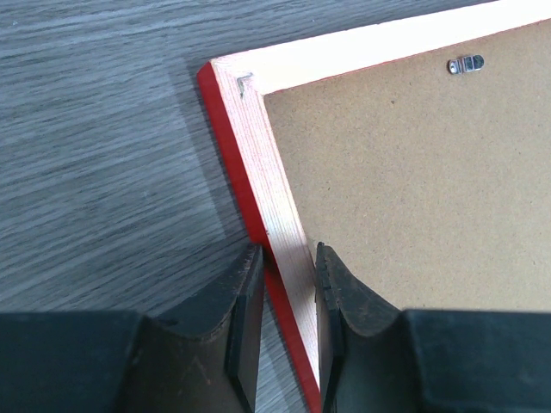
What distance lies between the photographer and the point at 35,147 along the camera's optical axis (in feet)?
0.394

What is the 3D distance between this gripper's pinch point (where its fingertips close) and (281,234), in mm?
11

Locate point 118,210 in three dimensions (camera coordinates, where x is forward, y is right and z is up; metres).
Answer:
(0.131, -0.054, -0.001)

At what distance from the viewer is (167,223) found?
13.9 cm

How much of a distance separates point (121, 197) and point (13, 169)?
0.105ft

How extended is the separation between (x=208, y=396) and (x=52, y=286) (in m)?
0.088

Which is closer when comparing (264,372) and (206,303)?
(206,303)

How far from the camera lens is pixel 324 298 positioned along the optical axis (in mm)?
99

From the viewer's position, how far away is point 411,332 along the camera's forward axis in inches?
1.49

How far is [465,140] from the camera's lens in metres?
0.192

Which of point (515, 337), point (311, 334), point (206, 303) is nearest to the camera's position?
point (515, 337)

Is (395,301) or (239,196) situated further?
(395,301)

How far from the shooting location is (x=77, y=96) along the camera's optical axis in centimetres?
12.4

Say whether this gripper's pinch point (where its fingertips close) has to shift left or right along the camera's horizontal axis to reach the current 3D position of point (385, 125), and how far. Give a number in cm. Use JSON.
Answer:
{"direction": "right", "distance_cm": 4.6}

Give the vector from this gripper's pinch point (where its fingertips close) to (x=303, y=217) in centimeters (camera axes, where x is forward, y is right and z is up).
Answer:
(0.4, 0.7, 1.4)

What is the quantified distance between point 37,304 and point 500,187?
227 millimetres

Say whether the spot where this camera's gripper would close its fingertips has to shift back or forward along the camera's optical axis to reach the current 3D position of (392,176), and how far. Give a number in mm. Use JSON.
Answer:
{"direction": "forward", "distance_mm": 23}

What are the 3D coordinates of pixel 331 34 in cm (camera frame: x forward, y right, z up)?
(14.5, 2.2, 6.7)

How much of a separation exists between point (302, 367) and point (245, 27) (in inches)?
5.58

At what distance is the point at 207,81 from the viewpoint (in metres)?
0.134

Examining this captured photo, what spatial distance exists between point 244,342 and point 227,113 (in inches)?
3.04

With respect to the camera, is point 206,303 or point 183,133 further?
point 183,133

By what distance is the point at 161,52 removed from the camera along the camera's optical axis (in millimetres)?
135

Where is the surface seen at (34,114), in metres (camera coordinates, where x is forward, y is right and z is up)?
(0.119, -0.075, 0.029)

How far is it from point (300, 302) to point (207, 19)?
11.4 cm

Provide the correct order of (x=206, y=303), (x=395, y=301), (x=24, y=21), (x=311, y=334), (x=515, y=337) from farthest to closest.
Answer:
1. (x=395, y=301)
2. (x=311, y=334)
3. (x=24, y=21)
4. (x=206, y=303)
5. (x=515, y=337)

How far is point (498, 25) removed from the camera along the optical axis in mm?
189
